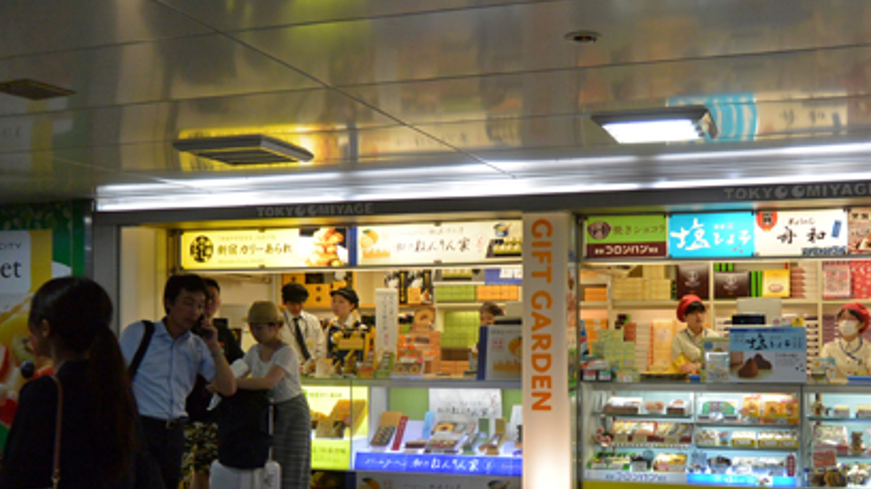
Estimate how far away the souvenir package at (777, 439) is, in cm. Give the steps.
Edge pixels: (757, 439), (798, 439)
True span ≈ 32.1 cm
Span in the image = 798 − 757 = 41 px
Focal length ≈ 900 px
Distance = focal length × true span ÷ span in the image = 900 × 32.1 ÷ 41 = 704.6 cm
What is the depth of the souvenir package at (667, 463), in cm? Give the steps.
Edge pixels: (652, 461), (686, 462)
True span ≈ 27.2 cm
Span in the image = √((686 − 652)² + (462 − 461)²) = 34 px
Distance = focal length × true span ÷ span in the image = 900 × 27.2 ÷ 34 = 720.0 cm
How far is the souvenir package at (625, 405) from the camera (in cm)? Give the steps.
Edge pixels: (603, 405), (641, 406)
True span ≈ 31.4 cm
Span in the image = √((641 − 603)² + (406 − 405)²) = 38 px
Distance = focal length × true span ÷ span in the image = 900 × 31.4 ÷ 38 = 743.7 cm
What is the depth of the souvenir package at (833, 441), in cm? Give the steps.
Edge pixels: (812, 439), (849, 439)
True span ≈ 28.2 cm
Span in the image = 849 − 812 = 37 px
Distance = focal length × true span ÷ span in the image = 900 × 28.2 ÷ 37 = 685.9 cm
